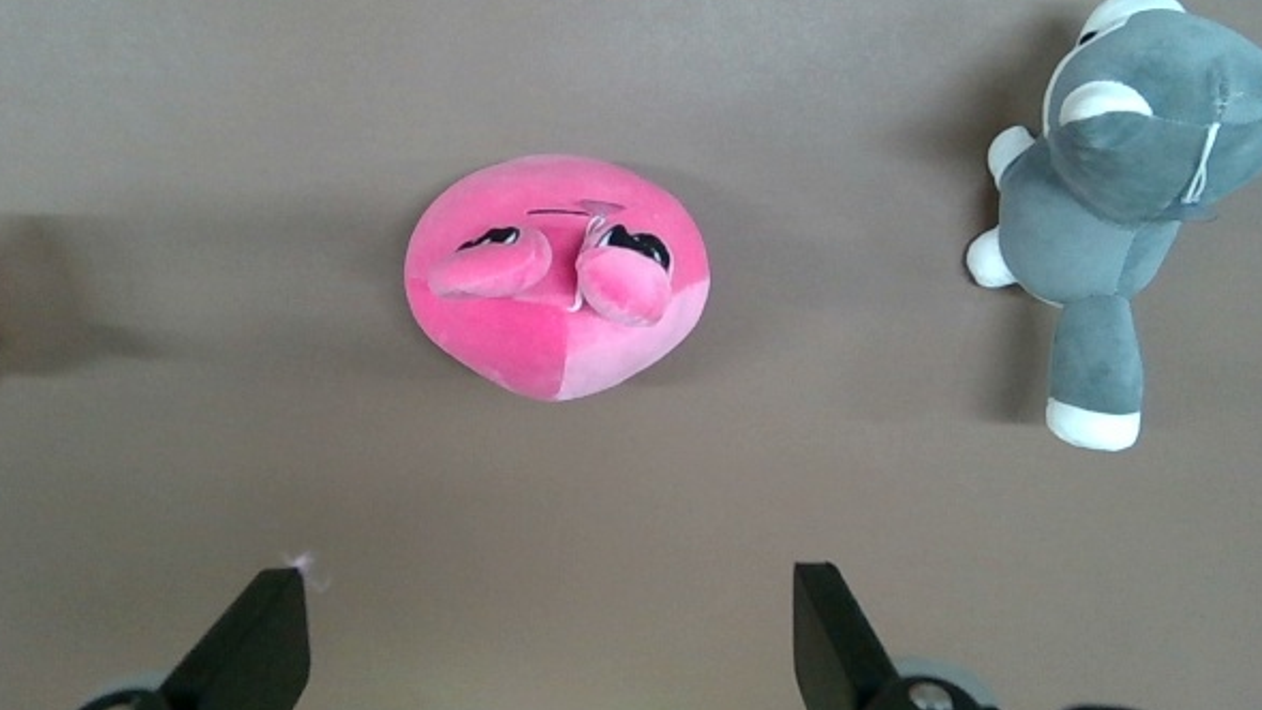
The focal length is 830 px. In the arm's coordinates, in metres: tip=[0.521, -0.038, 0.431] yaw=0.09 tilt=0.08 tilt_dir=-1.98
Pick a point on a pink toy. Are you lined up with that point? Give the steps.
Pink toy: pixel (555, 266)
Spot straight below the gripper: (598, 306)
Gap right in the image ≈ -0.024 m
Gap up in the image ≈ 0.016 m
Image right, in the arm's axes = (cos(yaw), sin(yaw)) = (cos(0.09), sin(0.09)) = (0.996, 0.090)
Image up, in the arm's axes = (-sin(yaw), cos(yaw)) = (-0.090, 0.996)
Move = gap right × image right + gap up × image up = -0.024 × (0.996, 0.090) + 0.016 × (-0.090, 0.996) = (-0.025, 0.014) m
Target = tip + move = (0.521, -0.038) + (-0.025, 0.014) = (0.496, -0.024) m
Length of the move = √((-0.025)² + 0.014²) = 0.029 m
Lined up (within 0.02 m)? 0.029 ≥ 0.02, so no
